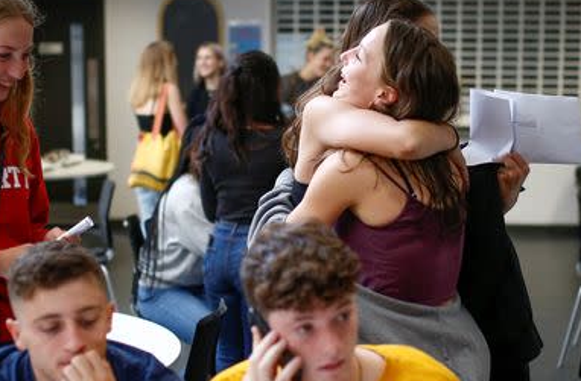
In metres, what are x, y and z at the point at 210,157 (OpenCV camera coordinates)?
(-0.30, -0.12, 3.77)

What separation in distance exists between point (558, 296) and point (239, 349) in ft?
12.9

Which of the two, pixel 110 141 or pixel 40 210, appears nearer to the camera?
pixel 40 210

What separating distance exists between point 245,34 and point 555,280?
157 inches

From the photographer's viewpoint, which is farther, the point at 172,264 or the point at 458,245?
the point at 172,264

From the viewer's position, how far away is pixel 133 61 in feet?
32.3

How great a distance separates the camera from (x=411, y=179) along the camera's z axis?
6.97 feet

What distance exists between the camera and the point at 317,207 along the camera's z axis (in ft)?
6.91

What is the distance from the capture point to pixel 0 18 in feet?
7.18

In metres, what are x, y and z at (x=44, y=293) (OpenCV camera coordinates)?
(-0.40, 0.17, 1.63)

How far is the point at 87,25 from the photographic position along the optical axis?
9875 mm

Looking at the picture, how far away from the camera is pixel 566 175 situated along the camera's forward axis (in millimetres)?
9630

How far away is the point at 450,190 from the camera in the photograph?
7.07ft

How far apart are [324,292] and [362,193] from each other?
0.63 m

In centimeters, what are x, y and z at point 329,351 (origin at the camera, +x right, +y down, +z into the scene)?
(6, 24, 149)

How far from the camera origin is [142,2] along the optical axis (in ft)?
32.1

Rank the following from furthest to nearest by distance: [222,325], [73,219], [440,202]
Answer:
[73,219] → [222,325] → [440,202]

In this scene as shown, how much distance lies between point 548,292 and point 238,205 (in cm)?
406

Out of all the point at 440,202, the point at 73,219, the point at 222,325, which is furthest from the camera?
the point at 73,219

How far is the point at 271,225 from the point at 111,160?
854 cm

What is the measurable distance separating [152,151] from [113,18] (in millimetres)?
3882

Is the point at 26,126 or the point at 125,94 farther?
the point at 125,94

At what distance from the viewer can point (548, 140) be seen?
101 inches
